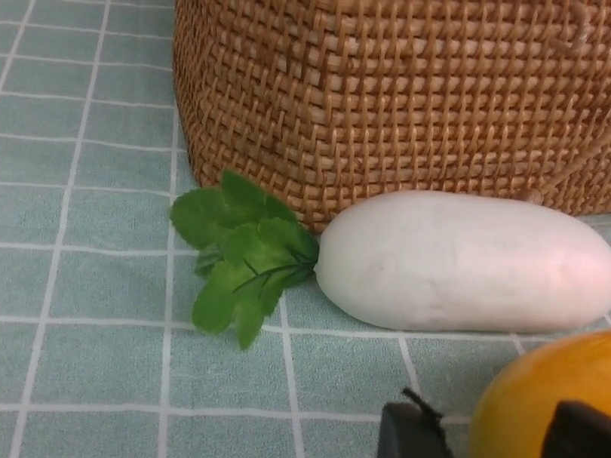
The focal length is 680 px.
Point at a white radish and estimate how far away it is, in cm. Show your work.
Position in the image: (445, 261)
Edges: (468, 331), (471, 196)
Size in pixels = √((471 − 468)² + (331 − 196)²) = 135 px
True size ≈ 5.2 cm
Distance = focal length × true size ÷ size in pixels = 680 × 5.2 ÷ 135 = 26.2 cm
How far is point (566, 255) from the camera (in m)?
0.256
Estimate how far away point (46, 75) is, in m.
0.387
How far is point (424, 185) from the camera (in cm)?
30.1
